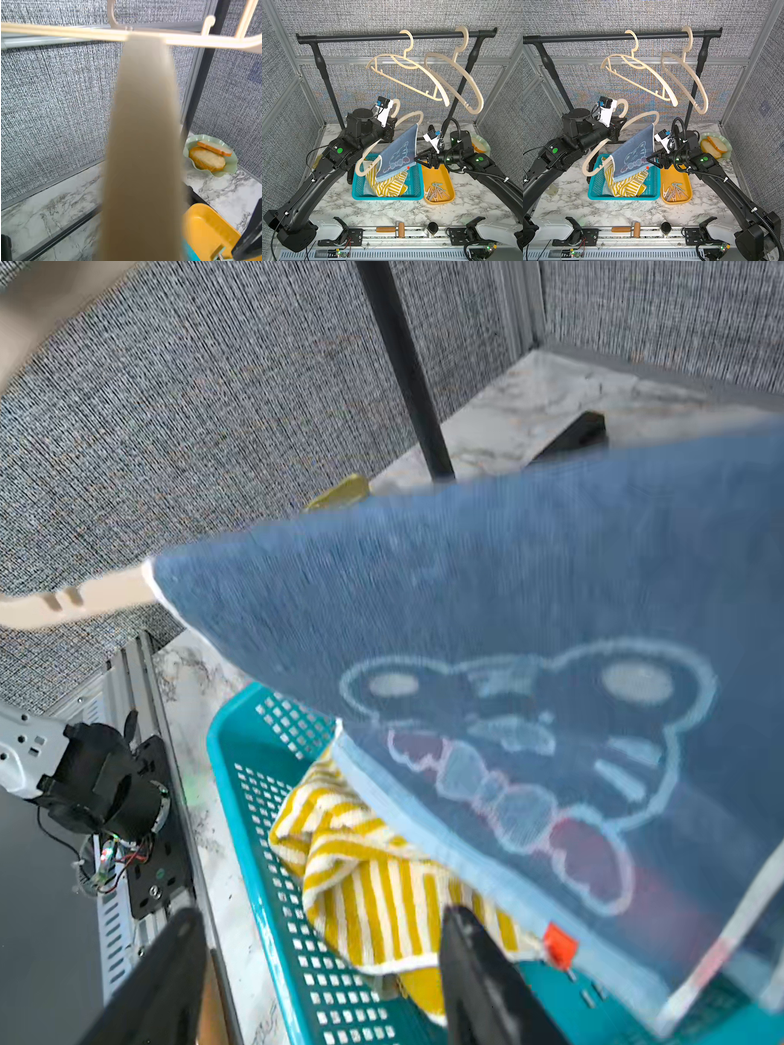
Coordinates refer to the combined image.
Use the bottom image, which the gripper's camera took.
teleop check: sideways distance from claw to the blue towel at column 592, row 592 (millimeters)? Roughly 77 mm to the right for the blue towel at column 592, row 592.
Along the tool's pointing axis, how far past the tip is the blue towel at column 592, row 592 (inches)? 2.9 in ahead.
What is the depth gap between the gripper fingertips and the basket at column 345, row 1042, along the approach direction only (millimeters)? 109 mm.
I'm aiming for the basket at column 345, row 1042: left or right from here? Right, that's it.
